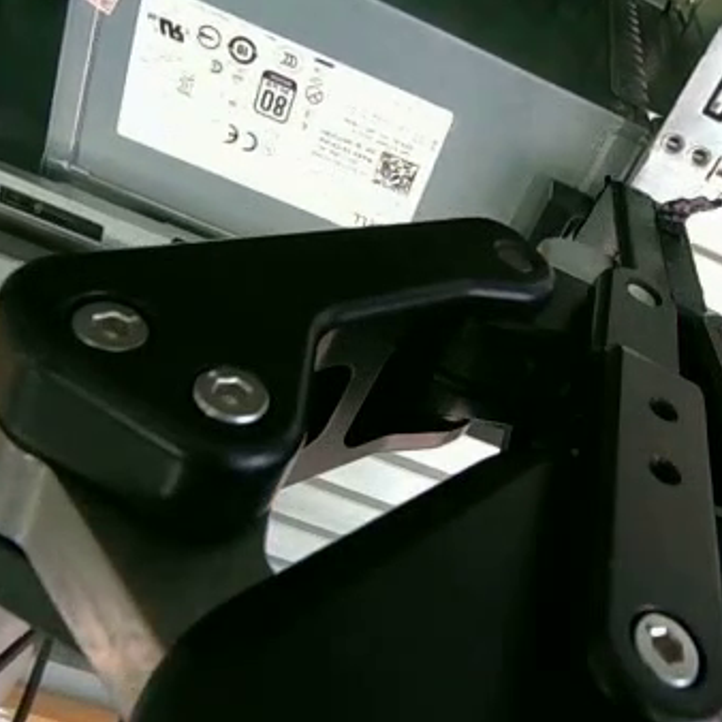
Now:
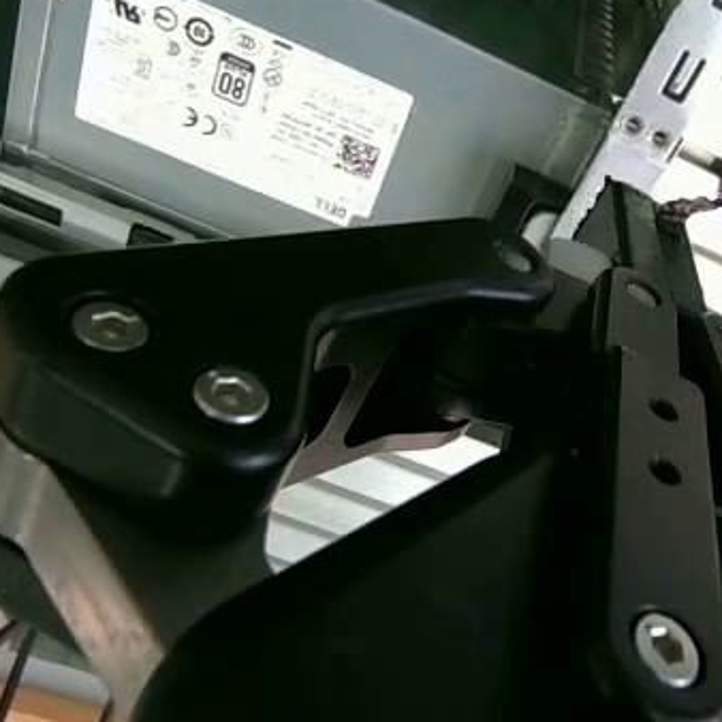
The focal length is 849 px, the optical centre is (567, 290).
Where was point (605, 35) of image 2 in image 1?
[636, 50]
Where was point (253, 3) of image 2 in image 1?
[294, 21]
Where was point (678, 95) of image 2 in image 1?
[718, 114]
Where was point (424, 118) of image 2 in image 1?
[462, 135]
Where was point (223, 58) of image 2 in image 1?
[265, 76]
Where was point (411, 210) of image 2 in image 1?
hidden
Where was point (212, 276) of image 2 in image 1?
on the gripper
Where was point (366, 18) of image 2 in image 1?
[408, 37]
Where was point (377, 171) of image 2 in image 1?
[415, 187]
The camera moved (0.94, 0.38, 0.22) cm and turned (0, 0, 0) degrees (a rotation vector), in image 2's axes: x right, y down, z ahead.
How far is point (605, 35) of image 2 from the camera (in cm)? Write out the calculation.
Same point in image 1: (636, 50)
Lens distortion: small
With the camera's turn undone = (636, 50) rotated by (0, 0, 0) degrees = (636, 50)
Disparity in x = 636 - 605 = 31 px
Pixels from centre = 636 - 567 = 69 px
Depth = (focal length * move right - pixels from centre * move ahead) / disparity = (849 * 0.94 - 69 * 0.22) / 31 = (798.06 - 15.18) / 31 = 782.88 / 31 = 25.3 cm
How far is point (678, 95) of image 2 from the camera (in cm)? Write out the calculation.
Same point in image 1: (718, 114)
Lens distortion: small
With the camera's turn undone = (718, 114) rotated by (0, 0, 0) degrees = (718, 114)
Disparity in x = 718 - 678 = 40 px
Pixels from centre = 718 - 567 = 151 px
Depth = (focal length * move right - pixels from centre * move ahead) / disparity = (849 * 0.94 - 151 * 0.22) / 40 = (798.06 - 33.22) / 40 = 764.84 / 40 = 19.1 cm
